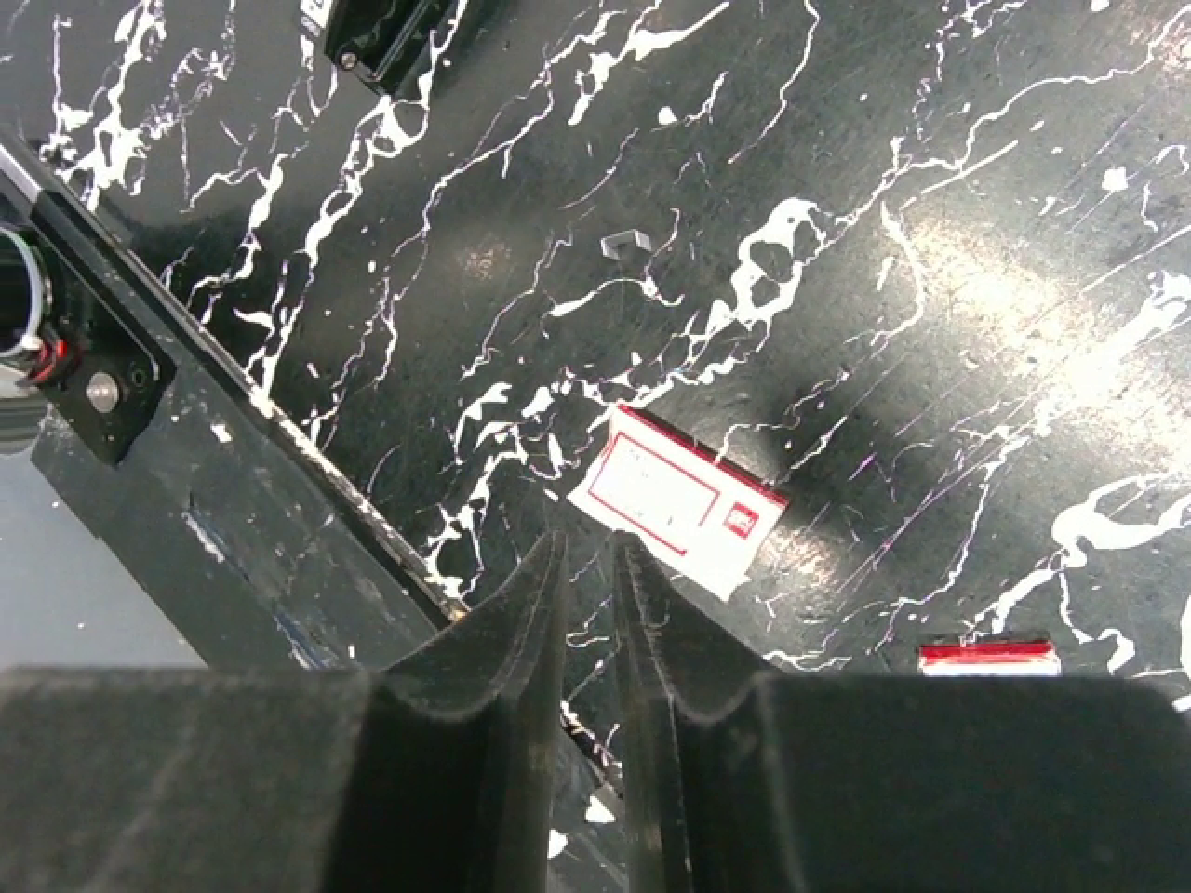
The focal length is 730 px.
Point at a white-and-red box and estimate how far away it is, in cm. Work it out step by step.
Pixel: (700, 512)
Endpoints: (598, 458), (756, 549)
Span in the image = √((756 - 598)² + (549 - 458)²) = 182 px
Physical span ≈ 6.3 cm
Depth = focal length · physical span / span in the image = 730 · 6.3 / 182 = 25.3 cm
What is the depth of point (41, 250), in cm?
36.1
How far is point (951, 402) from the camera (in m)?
0.23
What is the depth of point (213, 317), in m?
0.34
